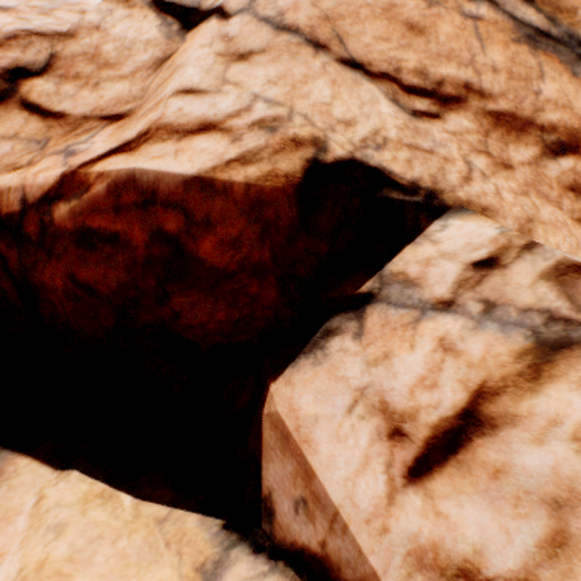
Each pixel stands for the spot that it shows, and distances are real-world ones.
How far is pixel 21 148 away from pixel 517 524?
19.1 feet

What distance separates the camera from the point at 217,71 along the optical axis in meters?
5.01

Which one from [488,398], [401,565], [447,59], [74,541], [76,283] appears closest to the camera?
[401,565]

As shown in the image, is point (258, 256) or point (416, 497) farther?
point (258, 256)

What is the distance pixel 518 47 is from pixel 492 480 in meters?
5.90

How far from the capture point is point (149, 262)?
4.24 m

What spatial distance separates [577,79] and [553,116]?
0.96 metres

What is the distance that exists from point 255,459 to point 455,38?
562 cm

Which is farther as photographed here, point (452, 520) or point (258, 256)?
point (258, 256)

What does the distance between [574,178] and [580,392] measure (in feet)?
12.1

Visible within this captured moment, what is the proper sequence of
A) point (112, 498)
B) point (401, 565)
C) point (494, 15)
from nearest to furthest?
point (401, 565), point (112, 498), point (494, 15)

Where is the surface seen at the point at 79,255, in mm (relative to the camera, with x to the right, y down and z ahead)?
(-2003, -327, 4506)

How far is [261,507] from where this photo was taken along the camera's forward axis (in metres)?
4.01

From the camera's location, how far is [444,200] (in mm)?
4599

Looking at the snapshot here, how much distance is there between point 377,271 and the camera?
436cm

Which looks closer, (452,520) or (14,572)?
(452,520)

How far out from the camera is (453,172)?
493cm

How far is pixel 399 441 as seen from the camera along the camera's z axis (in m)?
3.26

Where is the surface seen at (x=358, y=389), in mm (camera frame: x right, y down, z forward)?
(512, 750, 3627)

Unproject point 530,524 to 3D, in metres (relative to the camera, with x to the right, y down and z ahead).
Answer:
(1.33, 1.30, 2.68)

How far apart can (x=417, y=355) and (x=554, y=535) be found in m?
1.38

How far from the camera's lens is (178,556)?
11.7 feet

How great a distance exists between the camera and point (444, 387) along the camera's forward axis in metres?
3.35
